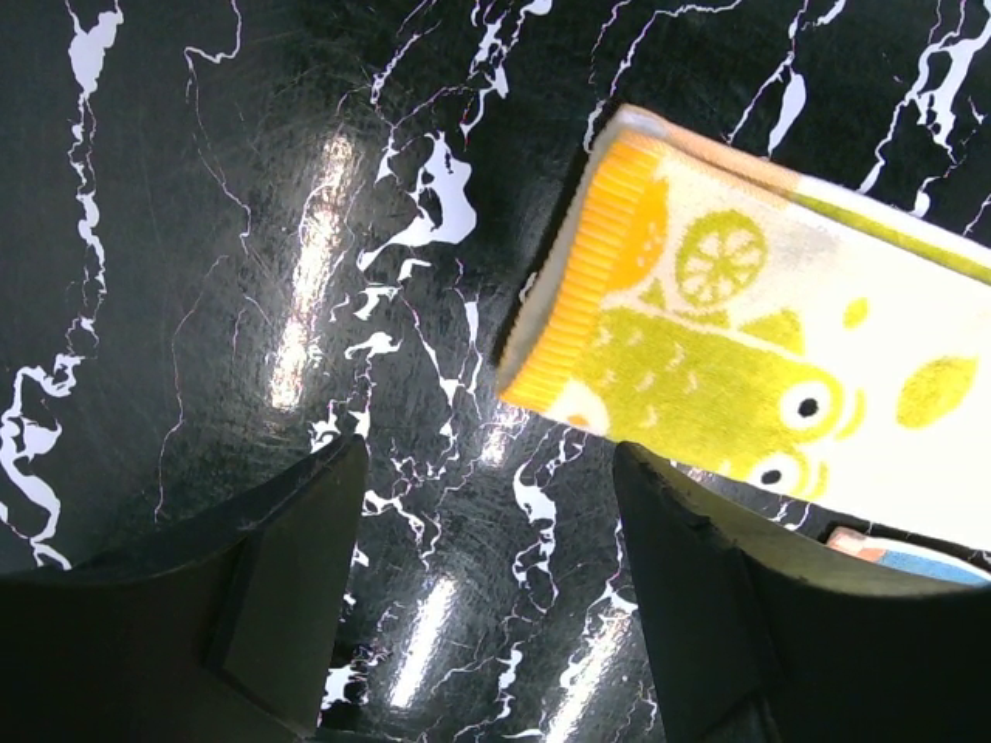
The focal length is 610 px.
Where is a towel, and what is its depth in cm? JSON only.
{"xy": [731, 313], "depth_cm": 23.3}
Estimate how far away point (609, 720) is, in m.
0.342
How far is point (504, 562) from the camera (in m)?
0.293
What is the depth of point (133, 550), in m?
0.077
